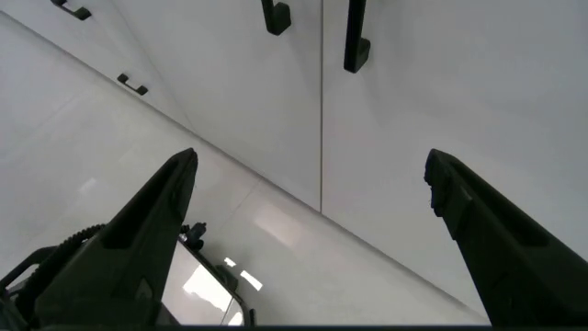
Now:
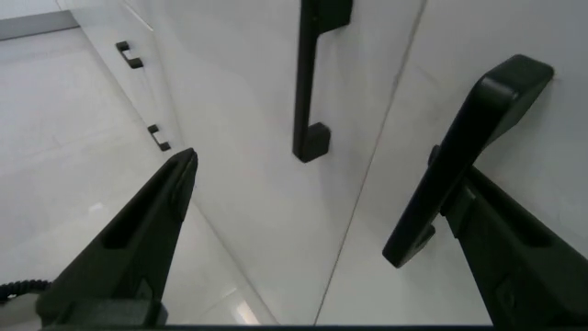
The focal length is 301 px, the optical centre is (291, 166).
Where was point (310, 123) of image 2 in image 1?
[274, 4]
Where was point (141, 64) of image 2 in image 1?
[89, 13]
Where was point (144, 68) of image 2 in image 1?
[93, 15]
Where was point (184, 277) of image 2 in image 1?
[205, 193]
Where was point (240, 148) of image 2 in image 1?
[221, 54]
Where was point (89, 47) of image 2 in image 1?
[2, 15]
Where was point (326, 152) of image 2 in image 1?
[290, 24]
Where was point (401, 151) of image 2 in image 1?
[334, 1]
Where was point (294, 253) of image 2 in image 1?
[289, 121]
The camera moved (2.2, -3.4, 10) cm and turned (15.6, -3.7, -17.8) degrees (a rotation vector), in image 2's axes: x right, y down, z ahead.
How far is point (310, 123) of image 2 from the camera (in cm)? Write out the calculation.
Match in image 1: (274, 4)
Lens distortion: small
Without the rotation = (274, 4) rotated by (-15.6, 3.7, 17.8) degrees = (328, 102)
Disparity in y = 102 - 123 = -21 px
Pixels from centre = 102 - 166 = -64 px
Depth = (focal length · move down - pixels from centre · move ahead) / disparity = (301 · (-3.4) - (-64) · 10) / (-21) = (-1023.4 - (-640)) / (-21) = -383.4 / (-21) = 18.3 cm
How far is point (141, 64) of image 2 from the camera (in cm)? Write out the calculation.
Match in image 1: (89, 13)
Lens distortion: small
Without the rotation = (89, 13) rotated by (-15.6, 3.7, 17.8) degrees = (172, 65)
Disparity in x = 172 - 141 = 31 px
Pixels from centre = 172 - 291 = -119 px
Depth = (focal length · move right - pixels from centre · move ahead) / disparity = (301 · 2.2 - (-119) · 10) / 31 = (662.2 - (-1190)) / 31 = 1852.2 / 31 = 59.7 cm
